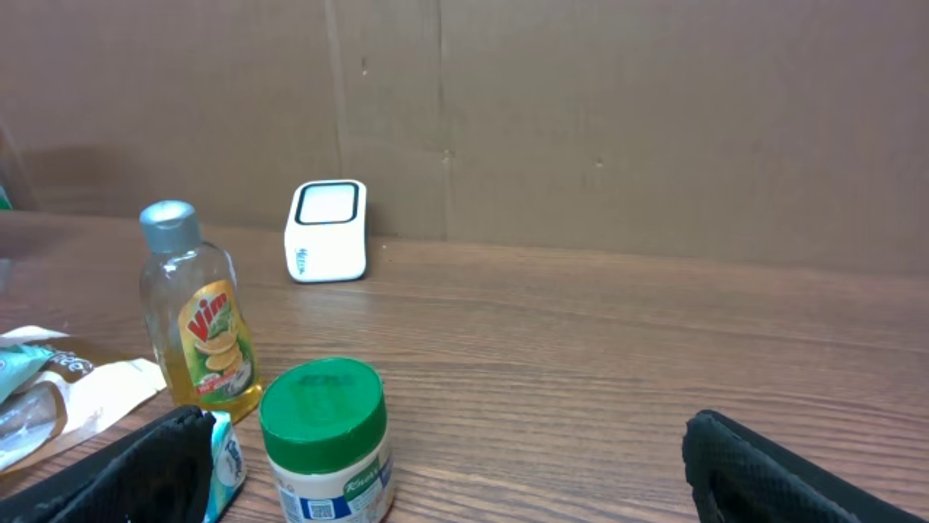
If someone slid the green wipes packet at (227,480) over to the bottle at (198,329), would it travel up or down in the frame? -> Up
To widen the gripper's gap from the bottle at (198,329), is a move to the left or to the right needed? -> Right
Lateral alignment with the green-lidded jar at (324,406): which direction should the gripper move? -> Left
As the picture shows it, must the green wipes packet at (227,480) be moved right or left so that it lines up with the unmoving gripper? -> Right
